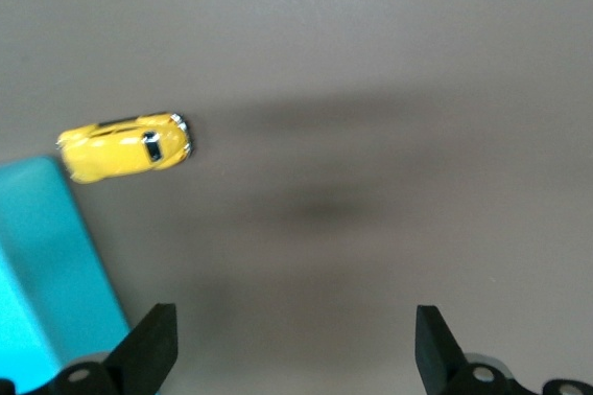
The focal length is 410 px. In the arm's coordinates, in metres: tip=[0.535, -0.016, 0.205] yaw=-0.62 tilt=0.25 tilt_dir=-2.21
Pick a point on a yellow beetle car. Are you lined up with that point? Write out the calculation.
Yellow beetle car: pixel (155, 141)
Where the gripper would land: (312, 153)
Error right in the picture ≈ -0.128 m
Error up in the picture ≈ 0.022 m
Picture right, in the arm's axes = (cos(yaw), sin(yaw)) = (cos(-0.62), sin(-0.62)) = (0.814, -0.581)
Picture up, in the arm's axes = (-sin(yaw), cos(yaw)) = (0.581, 0.814)
Move = error right × picture right + error up × picture up = -0.128 × (0.814, -0.581) + 0.022 × (0.581, 0.814) = (-0.091, 0.092) m
New position = tip + move = (0.535, -0.016) + (-0.091, 0.092) = (0.444, 0.076) m
Distance to move = √((-0.091)² + 0.092²) = 0.129 m
Lined up (within 0.02 m)? 0.129 ≥ 0.02, so no
